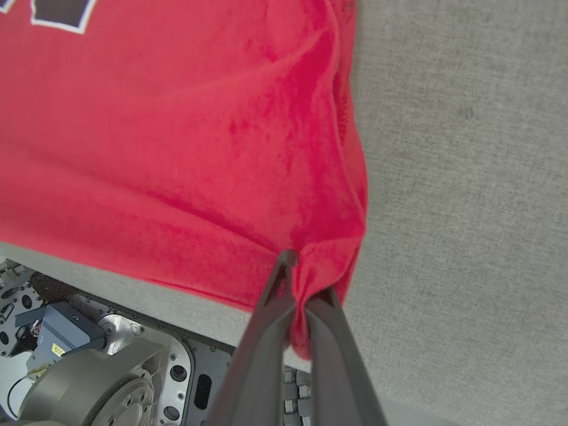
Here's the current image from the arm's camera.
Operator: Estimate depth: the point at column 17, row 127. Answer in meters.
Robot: roughly 0.18 meters
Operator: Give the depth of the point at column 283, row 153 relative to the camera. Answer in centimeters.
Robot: roughly 14 centimeters
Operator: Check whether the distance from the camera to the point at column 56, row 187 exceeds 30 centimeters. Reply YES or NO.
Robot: NO
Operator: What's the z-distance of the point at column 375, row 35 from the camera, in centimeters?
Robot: roughly 13 centimeters
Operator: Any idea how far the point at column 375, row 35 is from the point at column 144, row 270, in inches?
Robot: roughly 7 inches
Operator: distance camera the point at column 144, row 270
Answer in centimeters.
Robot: roughly 17 centimeters
